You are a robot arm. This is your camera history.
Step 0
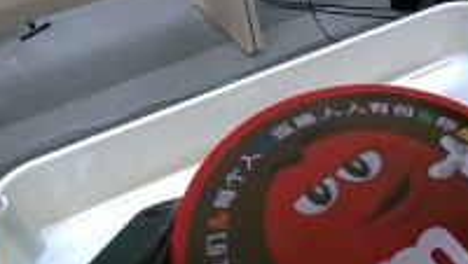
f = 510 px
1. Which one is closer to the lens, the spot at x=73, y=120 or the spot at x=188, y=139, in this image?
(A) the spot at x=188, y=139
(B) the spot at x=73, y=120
(A) the spot at x=188, y=139
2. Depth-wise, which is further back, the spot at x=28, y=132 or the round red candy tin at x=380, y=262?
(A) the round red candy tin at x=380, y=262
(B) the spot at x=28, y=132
(B) the spot at x=28, y=132
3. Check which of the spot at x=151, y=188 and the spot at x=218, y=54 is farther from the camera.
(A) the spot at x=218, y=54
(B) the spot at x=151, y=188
(A) the spot at x=218, y=54
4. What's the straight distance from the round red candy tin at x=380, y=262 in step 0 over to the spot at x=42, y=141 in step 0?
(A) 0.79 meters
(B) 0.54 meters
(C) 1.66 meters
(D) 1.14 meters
(C) 1.66 meters
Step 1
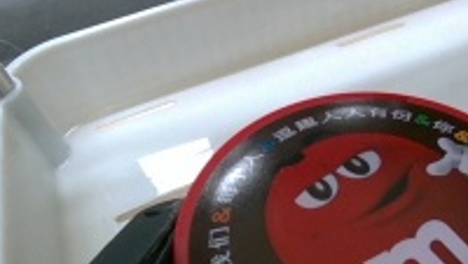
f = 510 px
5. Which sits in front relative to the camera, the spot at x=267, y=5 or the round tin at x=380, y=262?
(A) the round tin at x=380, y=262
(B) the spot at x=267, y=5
(A) the round tin at x=380, y=262
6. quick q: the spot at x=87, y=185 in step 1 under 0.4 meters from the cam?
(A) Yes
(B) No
(A) Yes
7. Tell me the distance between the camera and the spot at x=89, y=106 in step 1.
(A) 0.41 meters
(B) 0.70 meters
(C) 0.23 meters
(C) 0.23 meters
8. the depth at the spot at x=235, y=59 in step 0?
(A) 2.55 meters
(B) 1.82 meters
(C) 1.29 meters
(B) 1.82 meters
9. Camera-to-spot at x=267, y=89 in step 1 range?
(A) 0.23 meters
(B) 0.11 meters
(A) 0.23 meters
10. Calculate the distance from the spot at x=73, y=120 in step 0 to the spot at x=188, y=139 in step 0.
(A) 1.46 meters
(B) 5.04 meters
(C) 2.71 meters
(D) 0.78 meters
(A) 1.46 meters
